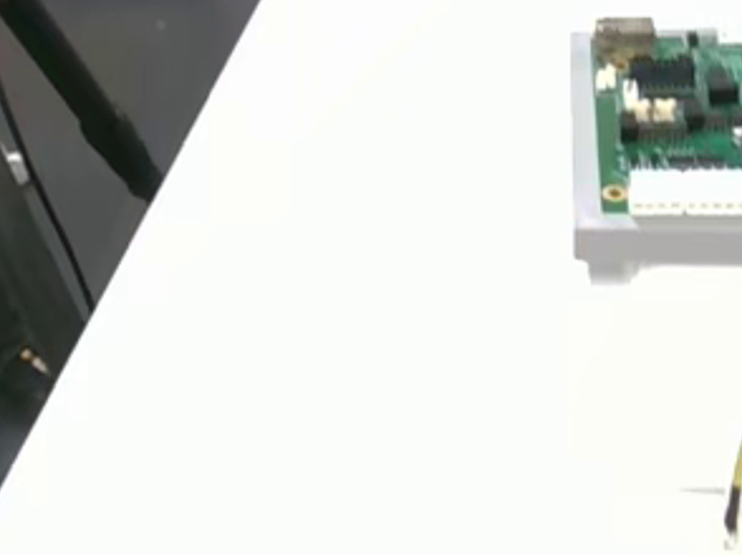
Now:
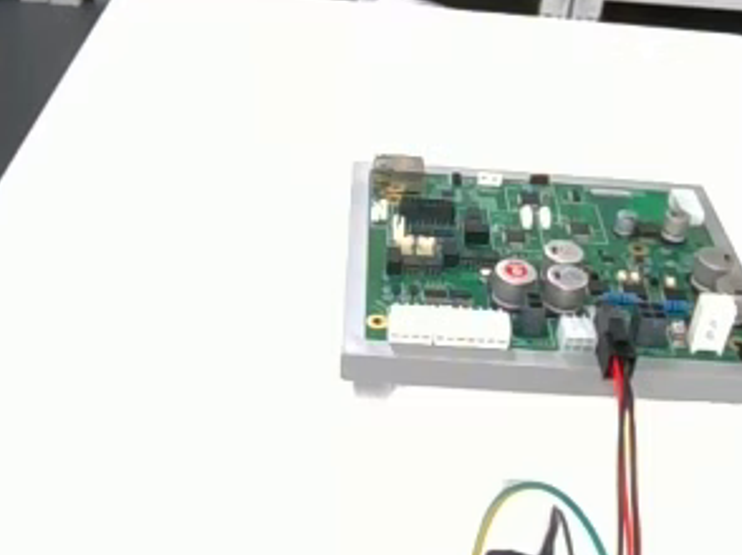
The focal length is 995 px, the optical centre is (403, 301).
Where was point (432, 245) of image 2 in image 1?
[672, 109]
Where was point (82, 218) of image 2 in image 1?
[283, 139]
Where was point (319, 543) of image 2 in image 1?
[555, 459]
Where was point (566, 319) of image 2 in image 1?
out of view
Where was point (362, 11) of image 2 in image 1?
out of view
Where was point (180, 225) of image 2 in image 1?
[383, 139]
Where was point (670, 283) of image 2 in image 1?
out of view
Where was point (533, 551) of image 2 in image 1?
out of view
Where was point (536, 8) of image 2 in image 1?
out of view
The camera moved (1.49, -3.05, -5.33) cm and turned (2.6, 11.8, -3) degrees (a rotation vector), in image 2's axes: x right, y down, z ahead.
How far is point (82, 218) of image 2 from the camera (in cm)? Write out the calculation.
Same point in image 1: (283, 139)
Lens distortion: small
With the camera's turn undone = (283, 139) rotated by (-2.6, -11.8, 3) degrees = (76, 167)
Disparity in y = 167 - 218 = -51 px
Pixels from centre = 167 - 301 = -134 px
Depth = (focal length * move down - pixels from centre * move ahead) / disparity = (995 * (-3.05) - (-134) * (-5.33)) / (-51) = (-3034.75 - 714.22) / (-51) = -3748.97 / (-51) = 73.5 cm
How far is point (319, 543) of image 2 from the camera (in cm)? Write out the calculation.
Same point in image 1: (555, 459)
Lens distortion: small
With the camera's turn undone = (555, 459) rotated by (-2.6, -11.8, 3) degrees = (340, 506)
Disparity in y = 506 - 543 = -37 px
Pixels from centre = 506 - 301 = 205 px
Depth = (focal length * move down - pixels from centre * move ahead) / disparity = (995 * (-3.05) - 205 * (-5.33)) / (-37) = (-3034.75 - (-1092.65)) / (-37) = -1942.1 / (-37) = 52.5 cm
